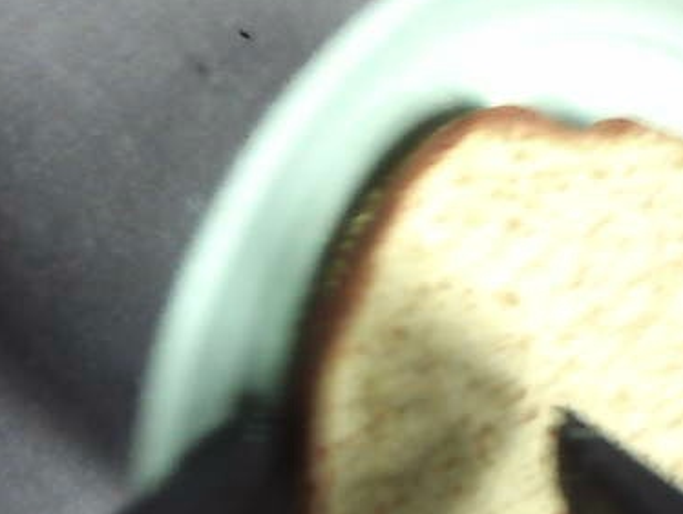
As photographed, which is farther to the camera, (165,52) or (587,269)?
(165,52)

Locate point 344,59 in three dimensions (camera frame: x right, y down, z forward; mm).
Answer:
(0, -30, 128)

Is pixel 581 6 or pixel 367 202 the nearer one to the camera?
pixel 367 202

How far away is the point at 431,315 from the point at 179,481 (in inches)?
1.92

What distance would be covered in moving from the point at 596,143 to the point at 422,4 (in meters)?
0.040

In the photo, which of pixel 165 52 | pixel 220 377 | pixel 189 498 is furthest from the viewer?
pixel 165 52

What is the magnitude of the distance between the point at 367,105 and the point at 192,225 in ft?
0.610

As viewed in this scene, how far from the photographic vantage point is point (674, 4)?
0.547 ft

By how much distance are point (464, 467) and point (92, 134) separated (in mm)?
226

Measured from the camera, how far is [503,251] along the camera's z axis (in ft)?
0.457

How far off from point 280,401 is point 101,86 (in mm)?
222

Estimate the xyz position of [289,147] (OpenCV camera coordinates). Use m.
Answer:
(-0.008, -0.016, 0.125)

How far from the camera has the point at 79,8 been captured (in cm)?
33.0

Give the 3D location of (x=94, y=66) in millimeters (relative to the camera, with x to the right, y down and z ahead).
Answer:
(-92, -72, 324)

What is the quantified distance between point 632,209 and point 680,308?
0.072 ft

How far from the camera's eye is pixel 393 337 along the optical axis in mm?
132

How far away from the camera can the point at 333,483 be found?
12.9cm

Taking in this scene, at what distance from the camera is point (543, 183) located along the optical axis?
142 millimetres

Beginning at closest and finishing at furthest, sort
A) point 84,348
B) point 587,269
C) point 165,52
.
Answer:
point 587,269 < point 84,348 < point 165,52

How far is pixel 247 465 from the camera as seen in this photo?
110 mm

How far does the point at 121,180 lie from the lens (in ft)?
1.032

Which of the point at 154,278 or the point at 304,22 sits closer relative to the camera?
the point at 154,278

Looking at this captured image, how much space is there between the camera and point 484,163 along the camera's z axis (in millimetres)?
138
